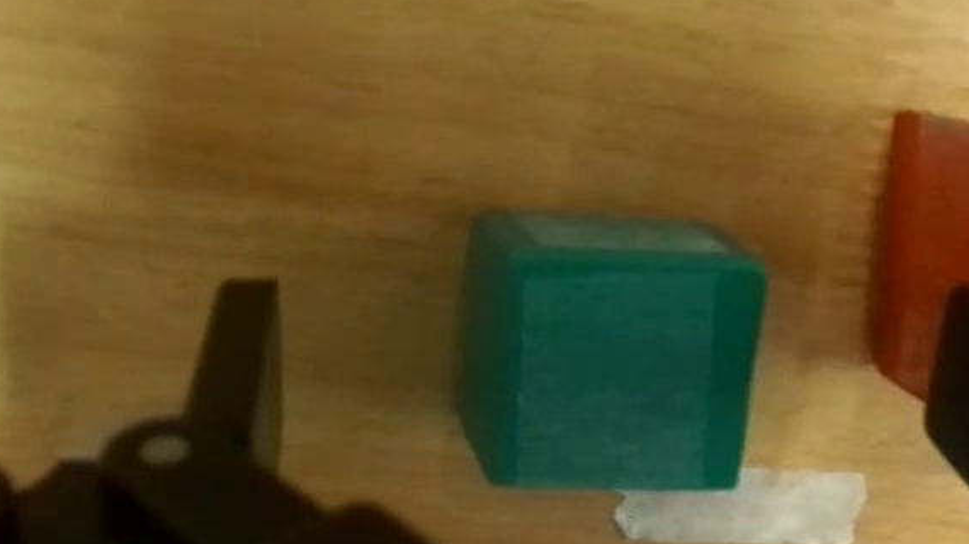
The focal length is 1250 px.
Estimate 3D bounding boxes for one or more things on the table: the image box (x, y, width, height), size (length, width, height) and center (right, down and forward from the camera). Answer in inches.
1. green cube: [459, 212, 308, 278]; [1.4, 1.3, 1.0]; [0.6, 0.3, 6.7] in

